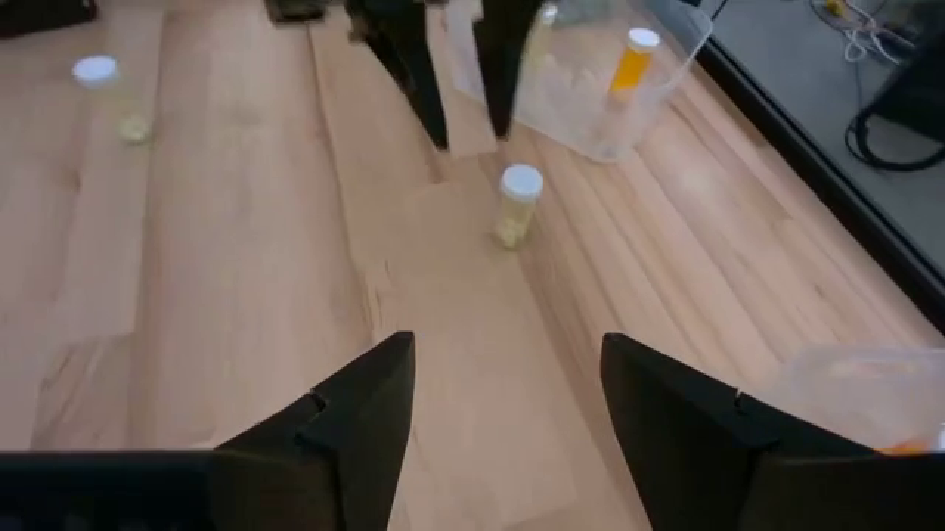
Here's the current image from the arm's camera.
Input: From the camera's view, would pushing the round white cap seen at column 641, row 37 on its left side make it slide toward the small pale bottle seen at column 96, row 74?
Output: no
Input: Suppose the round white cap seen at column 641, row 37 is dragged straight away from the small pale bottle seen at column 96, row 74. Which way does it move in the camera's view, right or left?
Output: right
